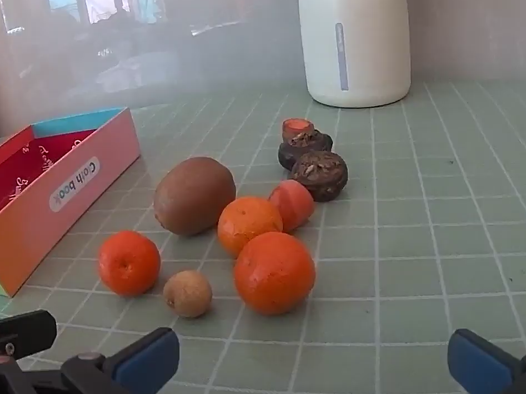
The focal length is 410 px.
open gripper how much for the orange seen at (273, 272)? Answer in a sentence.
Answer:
In reality, the orange seen at (273, 272) is 4.0 cm wide.
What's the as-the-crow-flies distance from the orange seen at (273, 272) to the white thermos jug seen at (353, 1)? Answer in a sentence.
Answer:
The direct distance between the orange seen at (273, 272) and the white thermos jug seen at (353, 1) works out to 33.0 cm.
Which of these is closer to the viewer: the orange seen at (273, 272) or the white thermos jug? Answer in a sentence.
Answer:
Comparing how far the orange seen at (273, 272) and the white thermos jug are from the camera, the nearer is the orange.
